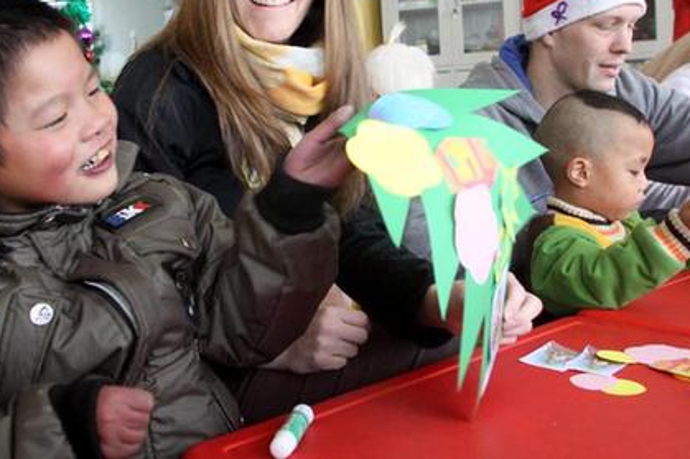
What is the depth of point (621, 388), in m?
0.846
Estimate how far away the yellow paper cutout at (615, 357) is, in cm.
94.2
